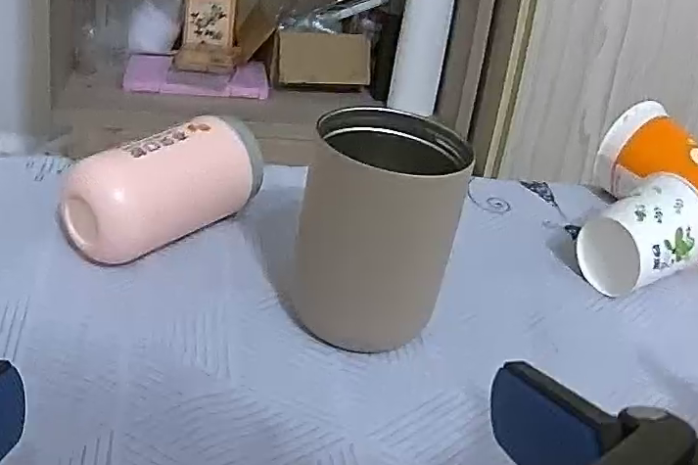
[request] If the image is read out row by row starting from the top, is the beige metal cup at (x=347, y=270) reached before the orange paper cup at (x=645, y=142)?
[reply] no
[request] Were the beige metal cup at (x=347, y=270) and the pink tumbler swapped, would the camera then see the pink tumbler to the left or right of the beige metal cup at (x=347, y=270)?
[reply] right
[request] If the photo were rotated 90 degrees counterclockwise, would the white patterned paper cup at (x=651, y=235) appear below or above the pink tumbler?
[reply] above
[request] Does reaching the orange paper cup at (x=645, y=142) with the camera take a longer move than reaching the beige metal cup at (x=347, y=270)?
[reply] yes
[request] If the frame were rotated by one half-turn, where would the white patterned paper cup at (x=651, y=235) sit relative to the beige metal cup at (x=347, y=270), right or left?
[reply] left
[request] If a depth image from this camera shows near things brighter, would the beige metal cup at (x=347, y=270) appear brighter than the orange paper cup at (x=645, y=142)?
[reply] yes
